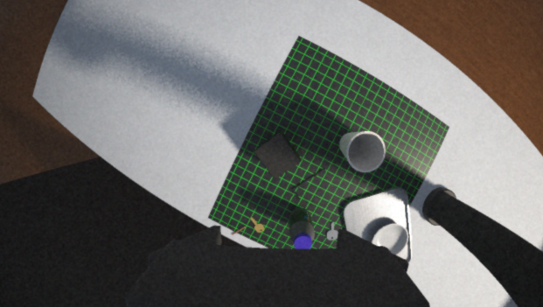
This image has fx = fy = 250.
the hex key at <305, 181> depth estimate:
486 mm.
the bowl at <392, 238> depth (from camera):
490 mm.
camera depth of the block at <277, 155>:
406 mm.
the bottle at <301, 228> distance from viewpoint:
413 mm.
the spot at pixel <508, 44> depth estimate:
901 mm.
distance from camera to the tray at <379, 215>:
487 mm.
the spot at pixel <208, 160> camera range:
497 mm.
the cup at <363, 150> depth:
449 mm.
